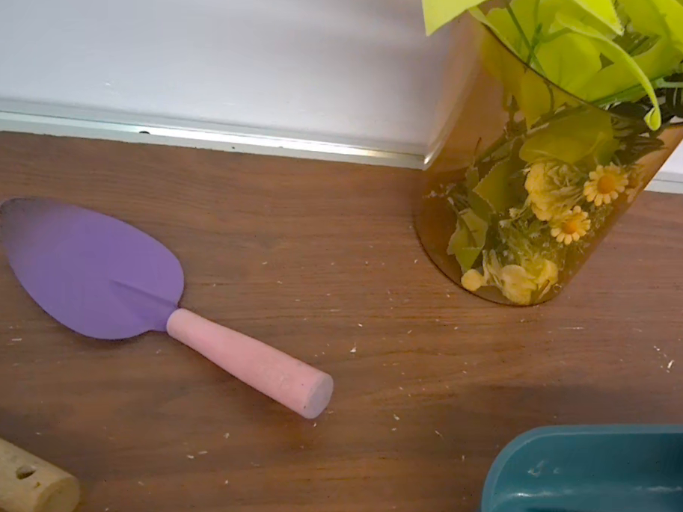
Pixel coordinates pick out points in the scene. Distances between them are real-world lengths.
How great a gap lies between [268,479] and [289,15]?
0.300 metres

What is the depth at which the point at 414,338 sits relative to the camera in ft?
1.147

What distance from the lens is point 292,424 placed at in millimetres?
305

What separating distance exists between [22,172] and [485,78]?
303 mm

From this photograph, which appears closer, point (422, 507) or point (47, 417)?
point (422, 507)

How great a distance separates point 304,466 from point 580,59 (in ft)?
0.820

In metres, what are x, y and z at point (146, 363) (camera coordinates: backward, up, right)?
(-0.322, -0.061, -0.108)

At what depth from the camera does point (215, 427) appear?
0.301 m

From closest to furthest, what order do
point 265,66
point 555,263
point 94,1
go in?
point 555,263
point 94,1
point 265,66

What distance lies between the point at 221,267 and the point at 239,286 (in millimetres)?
19

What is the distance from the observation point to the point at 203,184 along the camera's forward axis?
41.5 centimetres

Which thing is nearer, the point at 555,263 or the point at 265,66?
the point at 555,263

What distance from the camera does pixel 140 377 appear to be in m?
0.317

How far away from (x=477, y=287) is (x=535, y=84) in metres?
0.155

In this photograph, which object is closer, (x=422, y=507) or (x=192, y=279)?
(x=422, y=507)

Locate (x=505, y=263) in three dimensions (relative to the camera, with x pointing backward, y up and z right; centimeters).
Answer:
(-35.3, -0.5, 11.8)

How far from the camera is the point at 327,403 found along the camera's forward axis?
0.288m

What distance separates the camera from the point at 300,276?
374 mm

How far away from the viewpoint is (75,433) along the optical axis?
29.5cm

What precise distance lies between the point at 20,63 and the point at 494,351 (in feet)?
1.196

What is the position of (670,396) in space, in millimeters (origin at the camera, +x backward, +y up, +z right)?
(-341, -100, 258)

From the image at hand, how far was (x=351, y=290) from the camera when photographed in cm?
37.1

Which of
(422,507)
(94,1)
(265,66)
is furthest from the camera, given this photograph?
(265,66)
